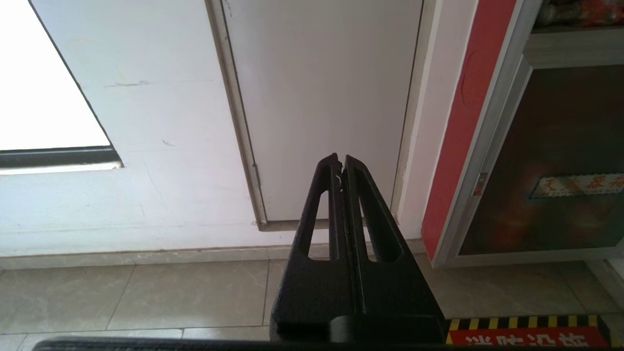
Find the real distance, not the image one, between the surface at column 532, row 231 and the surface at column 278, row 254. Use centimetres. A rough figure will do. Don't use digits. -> Ninety-six centimetres
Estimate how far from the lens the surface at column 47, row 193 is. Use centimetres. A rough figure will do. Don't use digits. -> One hundred nineteen centimetres
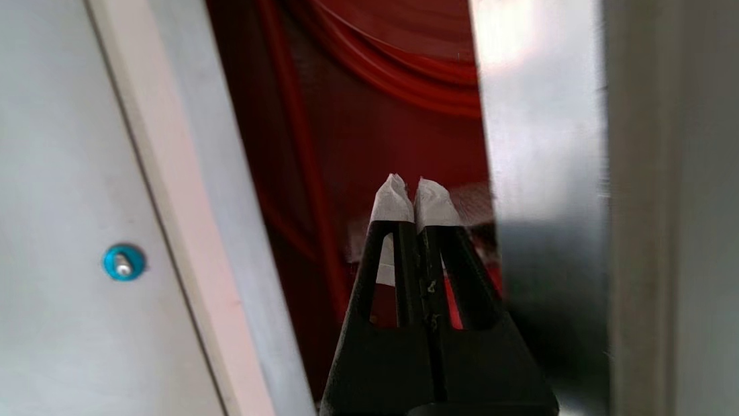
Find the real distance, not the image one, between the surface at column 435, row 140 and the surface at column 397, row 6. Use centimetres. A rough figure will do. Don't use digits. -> Twenty-one centimetres
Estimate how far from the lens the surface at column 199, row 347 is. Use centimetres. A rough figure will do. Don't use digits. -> Sixty centimetres
